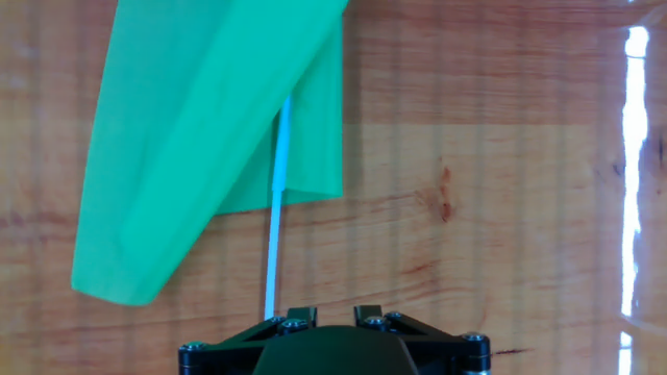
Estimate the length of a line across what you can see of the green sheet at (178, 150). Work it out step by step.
Physical size ≈ 22.3 cm
Endpoints: (89, 149), (340, 154)
Size in pixels = √((340 − 89)² + (154 − 149)²) = 251 px
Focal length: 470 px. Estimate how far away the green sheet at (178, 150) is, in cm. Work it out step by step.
Depth = focal length × physical size / size in pixels = 470 × 22.3 / 251 = 41.8 cm
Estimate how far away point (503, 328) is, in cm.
45.3
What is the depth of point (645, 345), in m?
0.464
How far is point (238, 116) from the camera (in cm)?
41.9
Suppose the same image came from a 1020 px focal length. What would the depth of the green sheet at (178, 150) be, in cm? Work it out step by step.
Depth = focal length × physical size / size in pixels = 1020 × 22.3 / 251 = 90.6 cm
